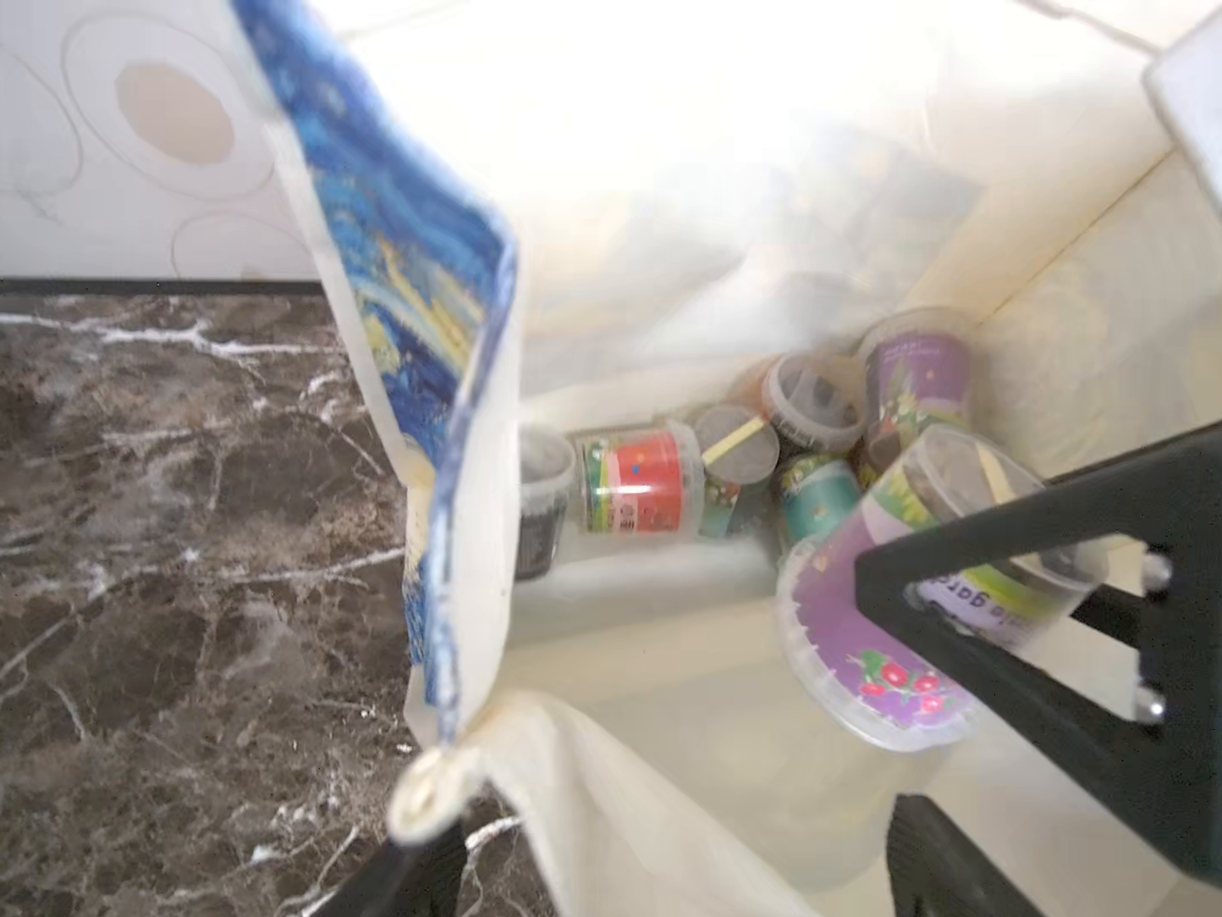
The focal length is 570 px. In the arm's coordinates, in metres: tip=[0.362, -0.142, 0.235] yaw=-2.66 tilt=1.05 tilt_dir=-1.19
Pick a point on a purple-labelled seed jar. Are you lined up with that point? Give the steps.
Purple-labelled seed jar: at (860, 649)
Spot straight below the gripper: (600, 877)
Gap right in the picture: about 0.055 m
Gap up in the picture: about 0.043 m
Picture right, in the arm's axes = (cos(yaw), sin(yaw)) = (cos(-2.66), sin(-2.66)) = (-0.886, -0.463)
Picture up, in the arm's axes = (-sin(yaw), cos(yaw)) = (0.463, -0.886)
Move = gap right * picture right + gap up * picture up = 0.055 * (-0.886, -0.463) + 0.043 * (0.463, -0.886) = (-0.029, -0.064) m
Target = tip + move = (0.362, -0.142) + (-0.029, -0.064) = (0.333, -0.206) m
Distance to move = sqrt((-0.029)^2 + (-0.064)^2) = 0.070 m
Lined up (within 0.02 m)? 0.070 >= 0.02, so no
